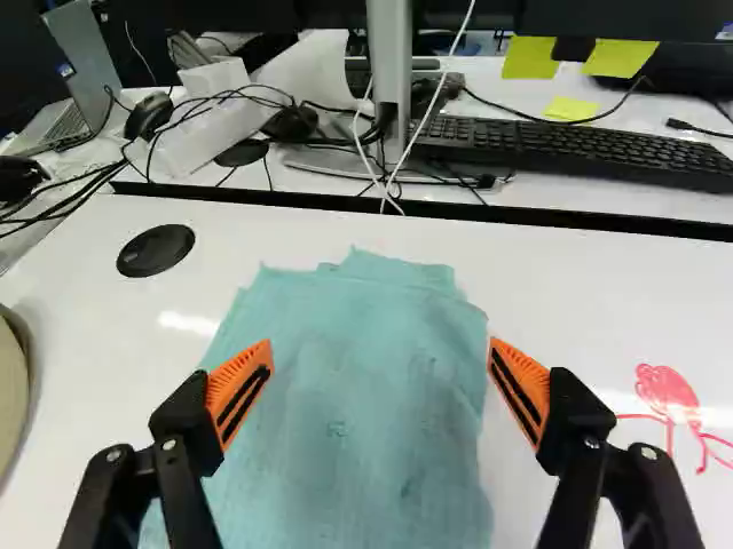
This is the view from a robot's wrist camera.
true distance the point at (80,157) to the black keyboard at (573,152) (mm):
934
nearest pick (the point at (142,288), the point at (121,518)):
point at (121,518)
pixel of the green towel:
(345,400)
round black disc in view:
Yes
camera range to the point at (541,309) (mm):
253
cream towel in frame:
No
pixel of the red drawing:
(667,395)
